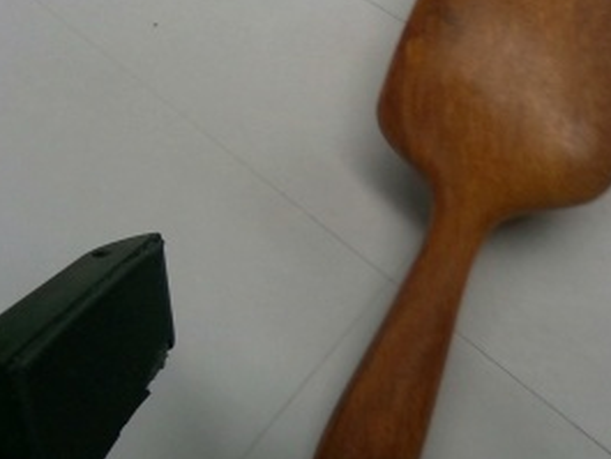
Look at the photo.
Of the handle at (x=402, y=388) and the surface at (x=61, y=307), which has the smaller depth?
The surface at (x=61, y=307)

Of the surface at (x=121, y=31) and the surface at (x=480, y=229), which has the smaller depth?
The surface at (x=480, y=229)

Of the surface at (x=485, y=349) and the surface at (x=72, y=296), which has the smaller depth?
The surface at (x=72, y=296)

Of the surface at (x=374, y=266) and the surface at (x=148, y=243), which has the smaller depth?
The surface at (x=148, y=243)

